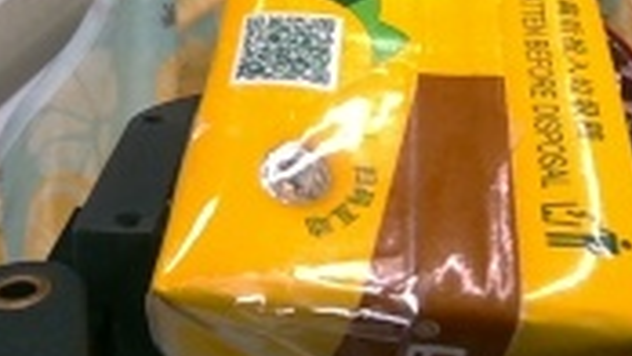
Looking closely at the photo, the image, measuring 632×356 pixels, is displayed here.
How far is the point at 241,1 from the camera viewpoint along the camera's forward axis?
0.086m

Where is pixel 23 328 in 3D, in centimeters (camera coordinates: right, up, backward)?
(-2.5, -1.3, -6.7)

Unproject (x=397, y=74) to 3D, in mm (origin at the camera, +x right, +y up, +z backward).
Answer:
(8, 11, -81)

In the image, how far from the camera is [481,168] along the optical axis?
75mm

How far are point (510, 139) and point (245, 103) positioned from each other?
1.02 inches

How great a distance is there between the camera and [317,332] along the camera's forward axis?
0.068 m

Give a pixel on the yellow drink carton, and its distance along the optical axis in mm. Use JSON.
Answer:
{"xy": [408, 205], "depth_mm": 72}

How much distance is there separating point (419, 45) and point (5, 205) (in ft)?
0.496

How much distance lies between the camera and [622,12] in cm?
30.3

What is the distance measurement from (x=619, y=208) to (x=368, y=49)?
0.029 metres

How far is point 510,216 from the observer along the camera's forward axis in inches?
2.82

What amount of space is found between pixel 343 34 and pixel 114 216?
0.030 metres

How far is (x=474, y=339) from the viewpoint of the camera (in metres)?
0.068

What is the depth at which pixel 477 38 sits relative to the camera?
0.278 feet

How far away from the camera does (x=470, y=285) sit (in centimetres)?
6.7
